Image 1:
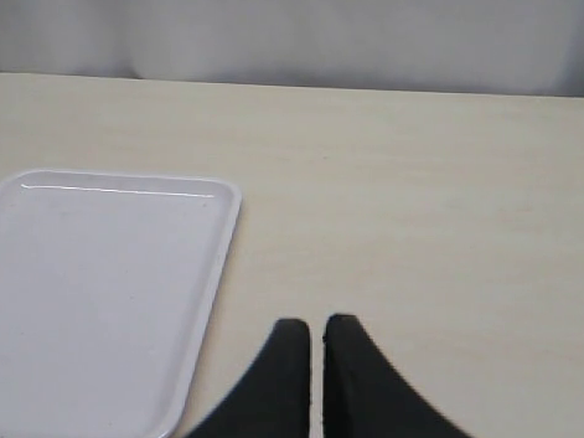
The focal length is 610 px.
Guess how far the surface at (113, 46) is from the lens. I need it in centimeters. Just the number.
71.0
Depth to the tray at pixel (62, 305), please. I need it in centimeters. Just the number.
40.2
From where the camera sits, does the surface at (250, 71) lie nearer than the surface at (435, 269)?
no
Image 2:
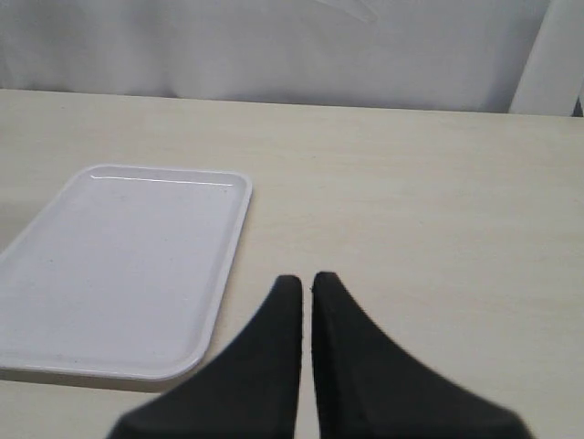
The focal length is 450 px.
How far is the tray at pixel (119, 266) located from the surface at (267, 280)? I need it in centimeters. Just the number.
13.3
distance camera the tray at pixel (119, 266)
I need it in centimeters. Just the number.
40.0
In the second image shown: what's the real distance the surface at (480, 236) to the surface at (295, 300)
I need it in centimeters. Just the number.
39.9
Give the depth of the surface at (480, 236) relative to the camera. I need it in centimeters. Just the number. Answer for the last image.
45.1
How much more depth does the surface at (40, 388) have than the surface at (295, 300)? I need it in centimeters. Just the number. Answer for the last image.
20.9
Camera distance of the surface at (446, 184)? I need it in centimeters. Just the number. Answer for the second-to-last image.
53.9
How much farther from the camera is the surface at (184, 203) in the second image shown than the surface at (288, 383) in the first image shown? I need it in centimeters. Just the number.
39.0
